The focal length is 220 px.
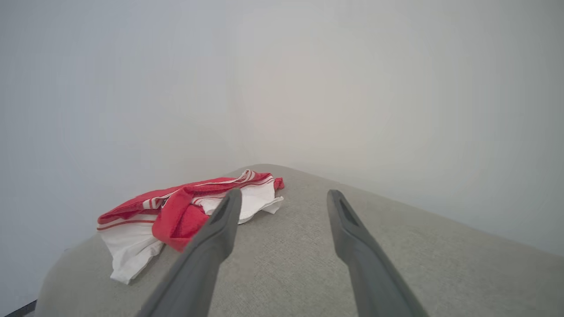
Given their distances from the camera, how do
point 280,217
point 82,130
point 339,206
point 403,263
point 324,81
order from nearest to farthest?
point 339,206 → point 403,263 → point 280,217 → point 324,81 → point 82,130

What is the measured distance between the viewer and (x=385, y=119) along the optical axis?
17.22 inches

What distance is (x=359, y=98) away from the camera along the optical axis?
46.3 centimetres

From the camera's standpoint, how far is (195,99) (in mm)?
889

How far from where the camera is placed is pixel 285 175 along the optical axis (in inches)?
19.20

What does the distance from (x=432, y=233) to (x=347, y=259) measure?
28.6 centimetres

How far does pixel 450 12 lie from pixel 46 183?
3.711 ft

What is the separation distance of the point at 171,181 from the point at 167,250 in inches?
26.55

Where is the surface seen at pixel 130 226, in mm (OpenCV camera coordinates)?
(-224, 103, 320)

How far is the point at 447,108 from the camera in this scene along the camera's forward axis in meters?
0.36

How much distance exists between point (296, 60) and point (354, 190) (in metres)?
0.36

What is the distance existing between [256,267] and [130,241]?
0.20 metres

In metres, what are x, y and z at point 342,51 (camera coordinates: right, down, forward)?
(0.130, -0.224, 0.456)

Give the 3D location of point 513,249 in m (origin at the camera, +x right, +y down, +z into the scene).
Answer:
(0.282, 0.112, 0.249)

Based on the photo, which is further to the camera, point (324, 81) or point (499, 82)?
point (324, 81)

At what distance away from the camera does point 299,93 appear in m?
0.59

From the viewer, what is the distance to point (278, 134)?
71.1cm

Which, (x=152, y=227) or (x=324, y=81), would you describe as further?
(x=324, y=81)

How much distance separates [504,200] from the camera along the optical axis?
0.34 metres

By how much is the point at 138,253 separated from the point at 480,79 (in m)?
0.56

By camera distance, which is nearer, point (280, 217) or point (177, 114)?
point (280, 217)

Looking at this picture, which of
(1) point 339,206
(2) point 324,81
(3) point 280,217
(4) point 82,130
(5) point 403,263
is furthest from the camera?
(4) point 82,130

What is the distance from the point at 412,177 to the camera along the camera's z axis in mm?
435
